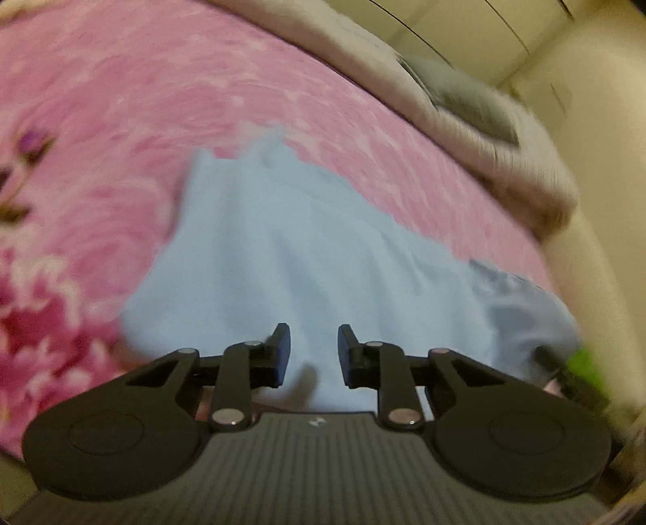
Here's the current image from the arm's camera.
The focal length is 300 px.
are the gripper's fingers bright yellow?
no, the gripper's fingers are black.
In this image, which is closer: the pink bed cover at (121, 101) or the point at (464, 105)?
pink bed cover
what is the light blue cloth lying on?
a pink flowery cover
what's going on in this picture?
a black gripper is held over a light blue cloth lying on a pink flowery cover, with a pale padded edge and a greyish cushion-like thing behind it.
